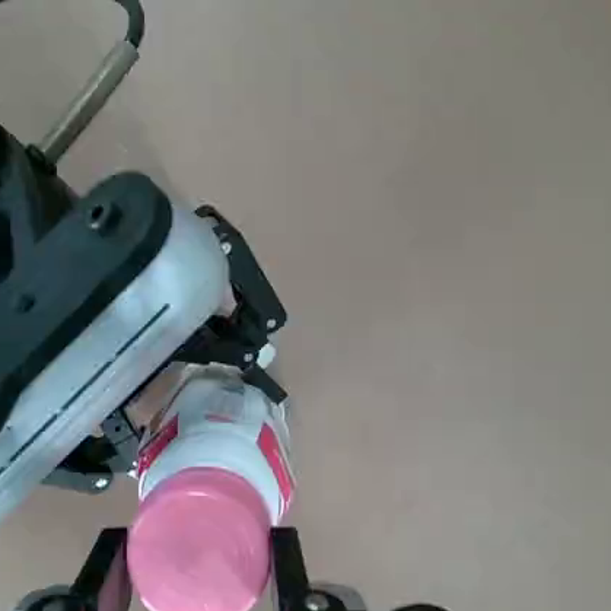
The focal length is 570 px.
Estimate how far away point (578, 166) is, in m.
0.332
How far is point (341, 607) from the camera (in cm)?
10.6
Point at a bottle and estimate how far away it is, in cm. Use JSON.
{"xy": [213, 458], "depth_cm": 15.9}
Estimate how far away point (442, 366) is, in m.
0.345
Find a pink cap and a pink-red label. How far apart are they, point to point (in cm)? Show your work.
Pink cap: pixel (200, 528), depth ≈ 13.5 cm
Pink-red label: pixel (269, 445), depth ≈ 18.2 cm
Difference in the image plane ≈ 2.3 cm
Depth difference = 18.2 - 13.5 = 4.7 cm
Straight-line distance = √(difference in the image plane² + depth difference²) = √(2.3² + 4.7²) = 5.2 cm
